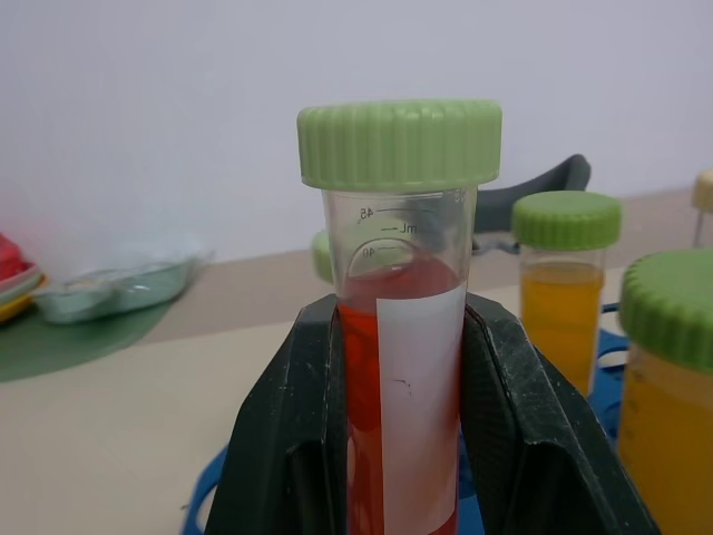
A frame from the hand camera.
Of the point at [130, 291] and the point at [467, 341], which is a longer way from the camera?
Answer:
the point at [130, 291]
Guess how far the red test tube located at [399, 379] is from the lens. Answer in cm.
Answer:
7.8cm
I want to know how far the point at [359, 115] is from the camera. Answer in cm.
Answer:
6.3cm
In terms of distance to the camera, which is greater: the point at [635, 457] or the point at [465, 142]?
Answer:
the point at [635, 457]
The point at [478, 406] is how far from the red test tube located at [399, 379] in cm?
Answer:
1.4cm
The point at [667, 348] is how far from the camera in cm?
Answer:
8.8cm
